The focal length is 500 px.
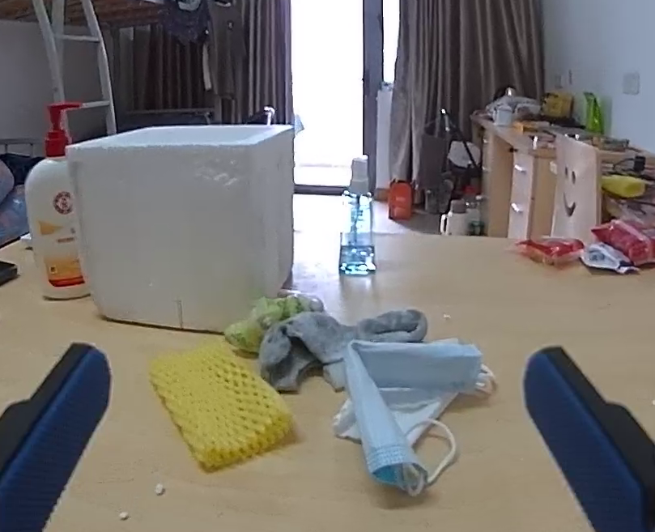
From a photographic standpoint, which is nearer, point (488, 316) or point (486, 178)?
point (488, 316)

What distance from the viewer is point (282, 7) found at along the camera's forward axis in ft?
11.457

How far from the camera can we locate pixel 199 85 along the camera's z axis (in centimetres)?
374.4

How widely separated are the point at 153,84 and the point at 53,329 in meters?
3.962

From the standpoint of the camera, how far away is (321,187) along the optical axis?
4017 millimetres

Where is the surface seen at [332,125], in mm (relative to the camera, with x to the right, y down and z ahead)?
(41, -1131, 3898)

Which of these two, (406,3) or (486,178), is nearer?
(486,178)

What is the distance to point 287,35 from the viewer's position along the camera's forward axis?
357.7 centimetres

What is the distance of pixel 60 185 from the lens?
424 millimetres

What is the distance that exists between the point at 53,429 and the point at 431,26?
377.7 cm

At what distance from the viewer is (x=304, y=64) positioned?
375.0cm

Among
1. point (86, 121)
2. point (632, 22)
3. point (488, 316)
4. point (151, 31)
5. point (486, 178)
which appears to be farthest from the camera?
point (151, 31)

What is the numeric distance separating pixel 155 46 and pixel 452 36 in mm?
2438

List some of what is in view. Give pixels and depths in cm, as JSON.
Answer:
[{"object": "sleeve", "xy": [221, 406], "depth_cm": 30.3}]

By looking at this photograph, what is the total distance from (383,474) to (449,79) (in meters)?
3.612

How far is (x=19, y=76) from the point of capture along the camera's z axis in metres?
2.586

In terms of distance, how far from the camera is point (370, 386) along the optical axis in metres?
0.267

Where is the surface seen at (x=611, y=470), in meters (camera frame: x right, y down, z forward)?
(0.049, 0.037, 0.072)
